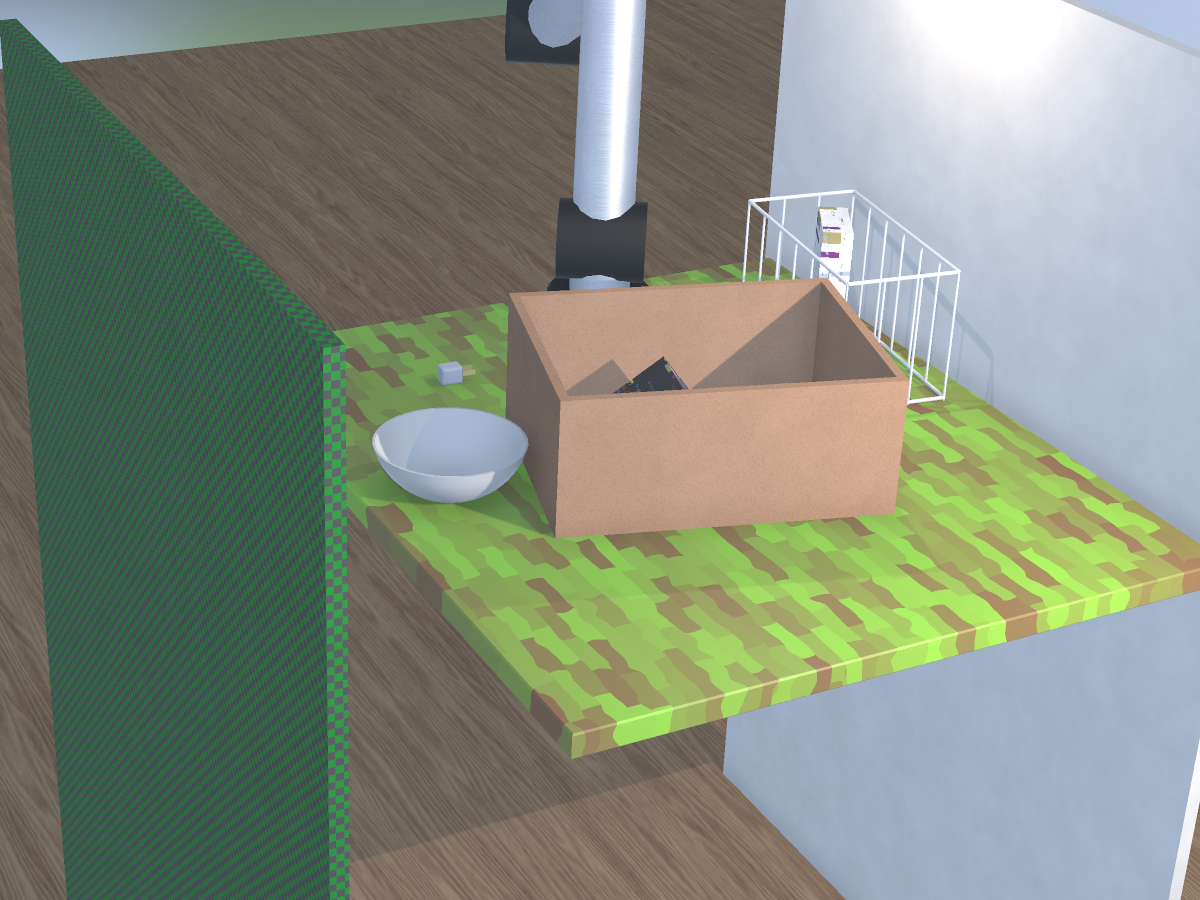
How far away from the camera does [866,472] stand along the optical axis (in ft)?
8.567

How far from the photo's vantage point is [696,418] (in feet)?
8.298

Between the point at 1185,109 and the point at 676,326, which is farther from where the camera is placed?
the point at 676,326

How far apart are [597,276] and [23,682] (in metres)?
1.437

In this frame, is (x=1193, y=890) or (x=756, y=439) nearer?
(x=756, y=439)

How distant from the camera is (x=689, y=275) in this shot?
325.9 centimetres

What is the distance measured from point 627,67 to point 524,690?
1.013m

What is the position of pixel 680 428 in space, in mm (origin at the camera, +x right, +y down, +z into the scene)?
(89, -24, 2530)

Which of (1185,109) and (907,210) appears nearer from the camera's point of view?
(1185,109)

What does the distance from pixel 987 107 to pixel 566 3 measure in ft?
2.061

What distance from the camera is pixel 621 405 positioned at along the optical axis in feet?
8.205

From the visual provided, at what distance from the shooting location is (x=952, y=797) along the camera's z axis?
3.162 meters

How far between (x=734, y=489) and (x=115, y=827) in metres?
0.923

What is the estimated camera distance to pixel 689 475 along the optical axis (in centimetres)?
256.0

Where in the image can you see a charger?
[453,372]

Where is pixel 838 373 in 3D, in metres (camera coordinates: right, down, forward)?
(0.289, -0.093, 2.774)

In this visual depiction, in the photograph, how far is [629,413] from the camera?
8.227ft

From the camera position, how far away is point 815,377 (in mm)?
2863
